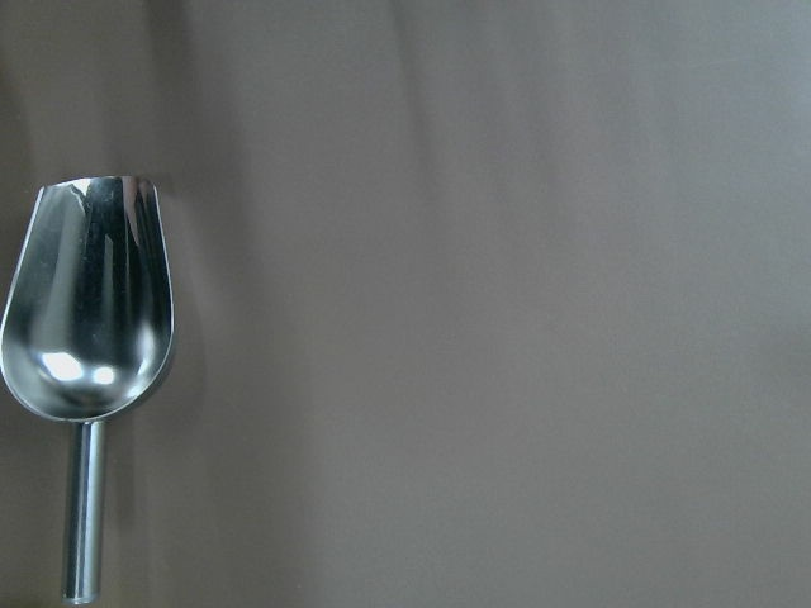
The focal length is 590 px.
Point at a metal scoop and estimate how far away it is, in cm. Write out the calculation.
Position in the image: (88, 317)
Endpoints: (9, 390), (151, 390)
Size in the image = 151 - 9 = 142 px
Actual size ≈ 7.7 cm
Distance = focal length · actual size / size in the image = 590 · 7.7 / 142 = 32.0 cm
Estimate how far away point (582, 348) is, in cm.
36.2
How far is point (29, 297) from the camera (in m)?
0.332
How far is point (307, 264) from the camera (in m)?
0.364
